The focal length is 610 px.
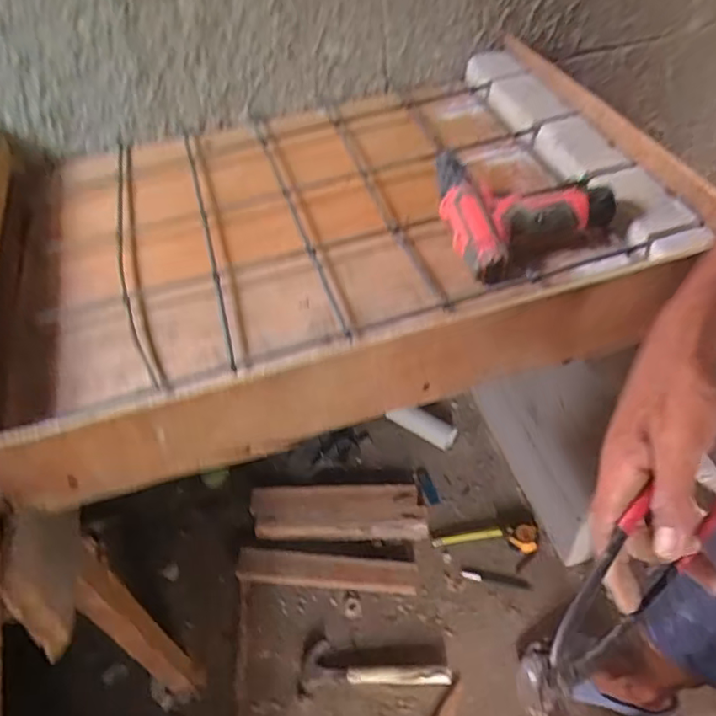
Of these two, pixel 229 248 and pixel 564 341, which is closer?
pixel 564 341

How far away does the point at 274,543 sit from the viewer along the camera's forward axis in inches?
54.23

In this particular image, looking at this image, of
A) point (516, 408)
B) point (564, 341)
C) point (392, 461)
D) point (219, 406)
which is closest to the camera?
point (219, 406)

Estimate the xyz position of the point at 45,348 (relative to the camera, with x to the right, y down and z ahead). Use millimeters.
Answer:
(-364, -11, 722)

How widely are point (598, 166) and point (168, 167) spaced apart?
0.638m

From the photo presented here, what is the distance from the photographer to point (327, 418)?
0.659 meters

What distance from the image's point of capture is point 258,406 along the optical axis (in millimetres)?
606

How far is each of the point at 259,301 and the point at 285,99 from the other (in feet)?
1.688

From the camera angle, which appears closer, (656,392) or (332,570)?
(656,392)

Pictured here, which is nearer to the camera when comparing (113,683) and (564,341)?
(564,341)

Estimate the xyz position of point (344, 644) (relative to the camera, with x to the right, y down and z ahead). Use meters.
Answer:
(-0.026, 0.585, 1.227)

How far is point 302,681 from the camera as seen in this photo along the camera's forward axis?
1.191 m

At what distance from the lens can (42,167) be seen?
101.7 centimetres

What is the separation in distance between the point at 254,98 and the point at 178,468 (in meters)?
0.692

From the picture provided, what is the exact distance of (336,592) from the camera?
1305 mm

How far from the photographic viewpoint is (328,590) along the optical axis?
1310 mm

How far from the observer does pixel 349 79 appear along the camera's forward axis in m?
1.041

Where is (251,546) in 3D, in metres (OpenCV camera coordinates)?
(-0.235, 0.417, 1.346)

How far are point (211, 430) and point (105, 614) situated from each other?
47.9 centimetres

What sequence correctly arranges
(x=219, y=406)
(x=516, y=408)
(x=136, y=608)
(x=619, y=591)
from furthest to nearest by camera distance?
1. (x=516, y=408)
2. (x=136, y=608)
3. (x=219, y=406)
4. (x=619, y=591)

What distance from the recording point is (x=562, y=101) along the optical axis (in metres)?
1.003

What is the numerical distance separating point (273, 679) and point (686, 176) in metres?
1.139

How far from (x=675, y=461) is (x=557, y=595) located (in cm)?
102.9
